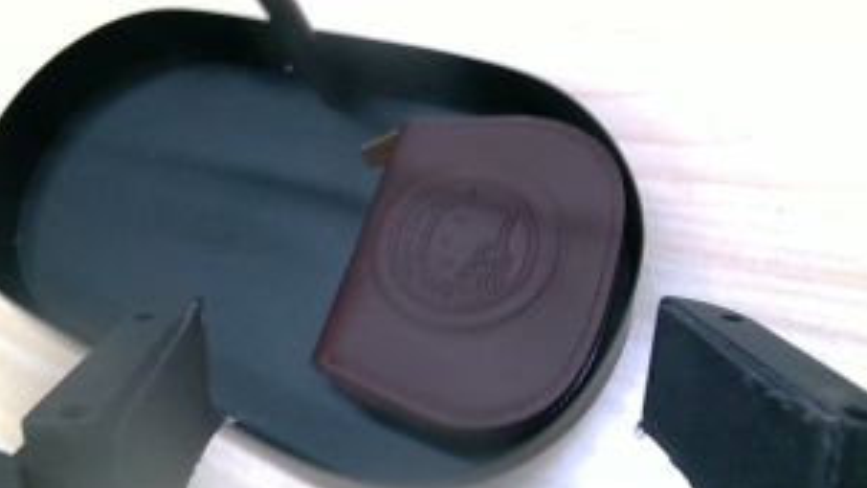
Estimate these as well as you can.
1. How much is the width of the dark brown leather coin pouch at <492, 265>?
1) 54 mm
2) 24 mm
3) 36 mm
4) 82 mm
4) 82 mm
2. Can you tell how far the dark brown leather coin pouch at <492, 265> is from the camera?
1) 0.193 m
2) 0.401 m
1) 0.193 m
